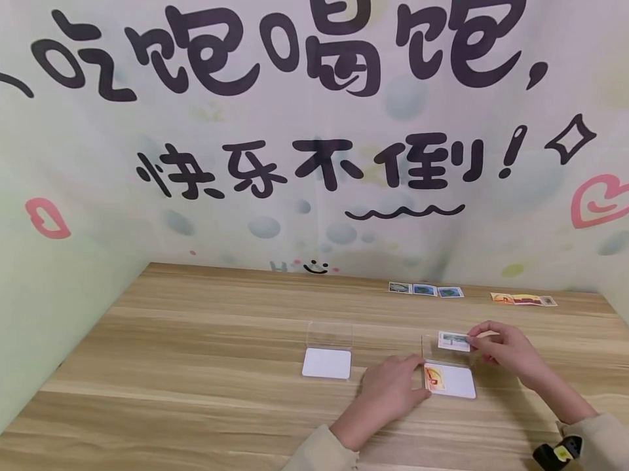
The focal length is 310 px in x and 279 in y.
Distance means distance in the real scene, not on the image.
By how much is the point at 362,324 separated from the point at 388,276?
0.14 m

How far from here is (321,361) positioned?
52.1 cm

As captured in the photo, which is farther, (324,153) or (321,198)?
(321,198)

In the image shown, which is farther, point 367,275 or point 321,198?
point 367,275

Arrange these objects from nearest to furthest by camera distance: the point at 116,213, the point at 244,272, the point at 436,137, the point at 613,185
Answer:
the point at 436,137 < the point at 613,185 < the point at 116,213 < the point at 244,272

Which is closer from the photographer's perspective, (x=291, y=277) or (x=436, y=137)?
(x=436, y=137)

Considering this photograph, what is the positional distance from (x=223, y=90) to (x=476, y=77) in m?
0.32

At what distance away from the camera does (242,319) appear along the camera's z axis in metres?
0.61

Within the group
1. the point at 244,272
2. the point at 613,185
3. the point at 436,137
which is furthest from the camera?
the point at 244,272

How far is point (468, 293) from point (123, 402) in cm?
63.7

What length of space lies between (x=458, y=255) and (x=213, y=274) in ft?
1.71

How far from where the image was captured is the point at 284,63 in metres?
0.41

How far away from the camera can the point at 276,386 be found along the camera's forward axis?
0.49 meters

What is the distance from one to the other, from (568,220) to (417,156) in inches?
12.41

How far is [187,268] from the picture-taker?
0.73 m

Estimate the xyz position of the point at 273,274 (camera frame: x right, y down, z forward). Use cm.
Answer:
(-9.0, 9.7, 70.9)

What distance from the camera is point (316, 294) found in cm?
65.1

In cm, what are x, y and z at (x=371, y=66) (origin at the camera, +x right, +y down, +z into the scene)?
(7.1, -23.1, 38.0)

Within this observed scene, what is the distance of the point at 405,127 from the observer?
0.42 meters

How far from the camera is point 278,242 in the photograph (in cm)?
64.5

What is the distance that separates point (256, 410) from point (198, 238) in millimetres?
368

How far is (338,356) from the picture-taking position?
526 millimetres

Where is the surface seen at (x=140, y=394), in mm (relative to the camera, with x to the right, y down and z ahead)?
(-259, 263, 499)
